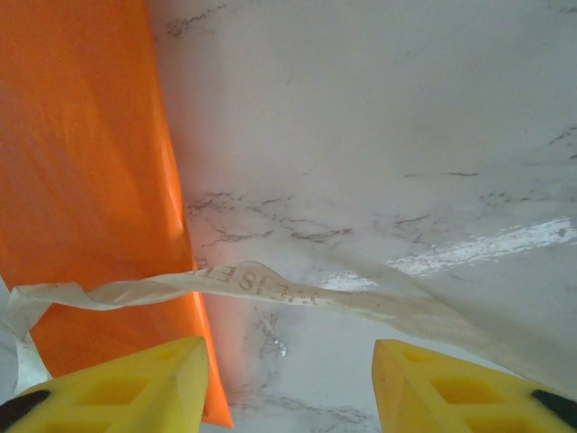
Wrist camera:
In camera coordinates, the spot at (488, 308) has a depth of 14.8 centimeters.
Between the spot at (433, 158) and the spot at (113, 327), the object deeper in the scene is the spot at (113, 327).
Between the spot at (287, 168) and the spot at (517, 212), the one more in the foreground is the spot at (517, 212).
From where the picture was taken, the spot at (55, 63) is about 14.2 centimeters away.
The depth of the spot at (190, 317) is 19.4 centimeters.
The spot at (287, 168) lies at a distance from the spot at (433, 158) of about 6.0 centimeters.
